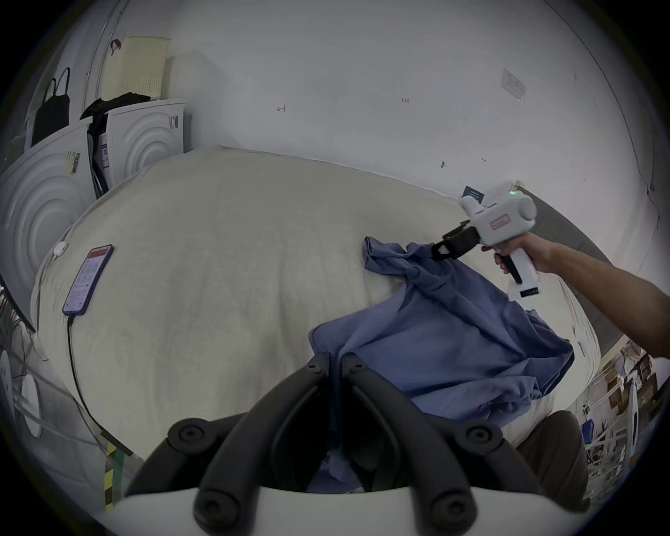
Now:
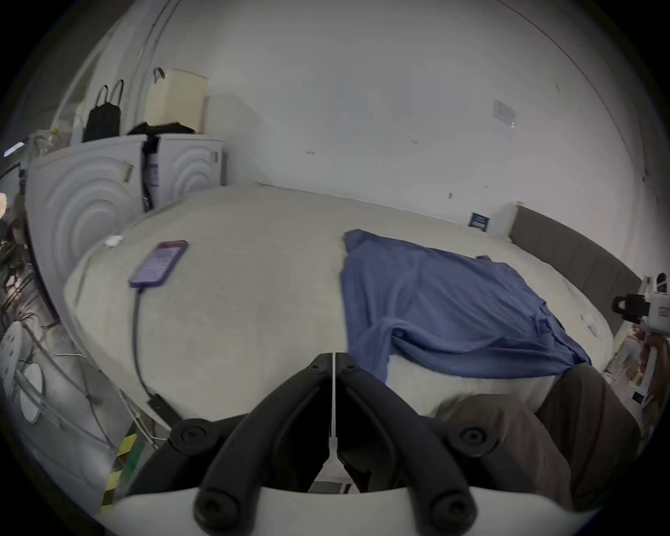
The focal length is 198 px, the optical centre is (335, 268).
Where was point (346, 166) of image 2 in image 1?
[323, 124]
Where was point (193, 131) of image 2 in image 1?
[149, 98]
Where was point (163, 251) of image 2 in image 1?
[90, 263]
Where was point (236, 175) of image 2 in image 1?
[201, 138]
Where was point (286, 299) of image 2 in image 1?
[188, 342]
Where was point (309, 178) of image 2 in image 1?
[280, 137]
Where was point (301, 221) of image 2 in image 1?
[246, 199]
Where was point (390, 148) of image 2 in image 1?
[376, 106]
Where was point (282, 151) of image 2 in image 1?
[250, 108]
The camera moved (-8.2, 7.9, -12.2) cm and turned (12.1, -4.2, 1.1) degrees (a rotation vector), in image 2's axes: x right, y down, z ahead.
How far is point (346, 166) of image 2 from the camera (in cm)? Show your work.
In image 1: (323, 124)
Lens distortion: too large to triangulate
Depth by eye ~ 116.9 cm
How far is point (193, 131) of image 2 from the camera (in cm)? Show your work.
In image 1: (149, 98)
Lens distortion: too large to triangulate
Depth by eye ~ 75.7 cm
